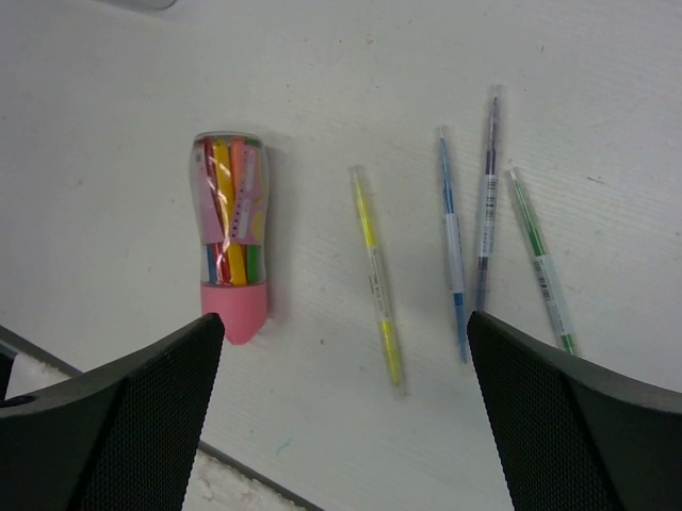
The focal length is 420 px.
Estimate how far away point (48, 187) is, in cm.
33.4
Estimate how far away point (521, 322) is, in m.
0.252
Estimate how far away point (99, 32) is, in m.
0.311
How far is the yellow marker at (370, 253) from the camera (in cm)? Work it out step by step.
Actual size ~ 15.1 cm
Edges: (353, 167), (400, 394)
Apparent size = sqrt((400 - 353)**2 + (394 - 167)**2) = 232 px
Distance = focal length * actual size / apparent size = 420 * 15.1 / 232 = 27.3 cm
